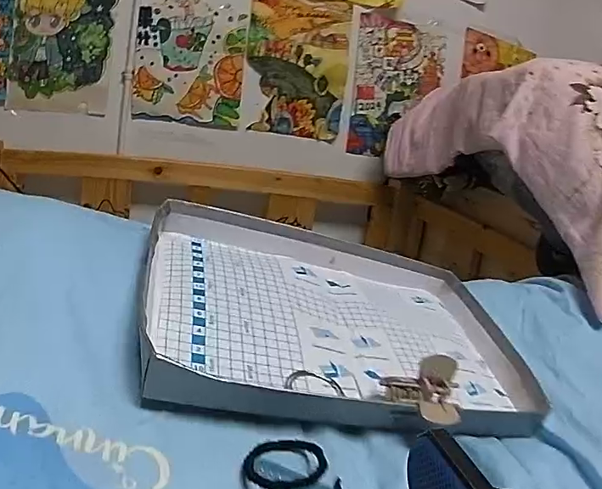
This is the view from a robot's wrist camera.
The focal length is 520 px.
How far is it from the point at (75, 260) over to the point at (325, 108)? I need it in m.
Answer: 0.991 m.
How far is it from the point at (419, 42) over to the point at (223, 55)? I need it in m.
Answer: 0.517 m.
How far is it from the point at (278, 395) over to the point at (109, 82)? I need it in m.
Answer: 1.037 m.
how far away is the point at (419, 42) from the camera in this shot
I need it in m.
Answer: 1.296 m.
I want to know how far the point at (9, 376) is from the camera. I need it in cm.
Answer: 27.6 cm.
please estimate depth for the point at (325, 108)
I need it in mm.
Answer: 1286 mm.
